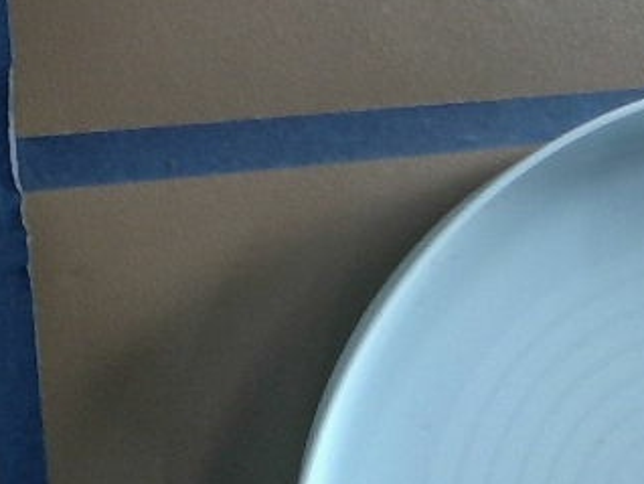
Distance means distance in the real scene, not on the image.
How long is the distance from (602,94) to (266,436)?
0.329 ft

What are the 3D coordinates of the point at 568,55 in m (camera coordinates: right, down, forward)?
(0.051, -0.039, 0.203)

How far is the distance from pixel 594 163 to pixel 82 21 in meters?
0.107

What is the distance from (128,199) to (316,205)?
0.124 feet

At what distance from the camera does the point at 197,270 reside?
185mm

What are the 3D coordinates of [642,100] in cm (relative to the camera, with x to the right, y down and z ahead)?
(6.3, -2.8, 19.4)

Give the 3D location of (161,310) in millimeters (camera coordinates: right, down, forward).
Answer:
(-31, 13, 184)

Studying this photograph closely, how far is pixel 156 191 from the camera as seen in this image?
0.588ft

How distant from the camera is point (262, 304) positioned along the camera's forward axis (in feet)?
0.626

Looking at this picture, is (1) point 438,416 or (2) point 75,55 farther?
(1) point 438,416

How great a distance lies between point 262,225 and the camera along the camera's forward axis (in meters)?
0.188

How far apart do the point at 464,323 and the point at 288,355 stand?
0.121 feet

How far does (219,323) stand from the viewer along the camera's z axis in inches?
7.41

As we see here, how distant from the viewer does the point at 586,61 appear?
20.4 cm

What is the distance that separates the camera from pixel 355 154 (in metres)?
0.191

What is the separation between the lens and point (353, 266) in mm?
196

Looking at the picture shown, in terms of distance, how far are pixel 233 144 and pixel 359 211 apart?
0.097 ft

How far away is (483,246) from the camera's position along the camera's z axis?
19.8cm

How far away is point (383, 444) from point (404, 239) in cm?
4.2
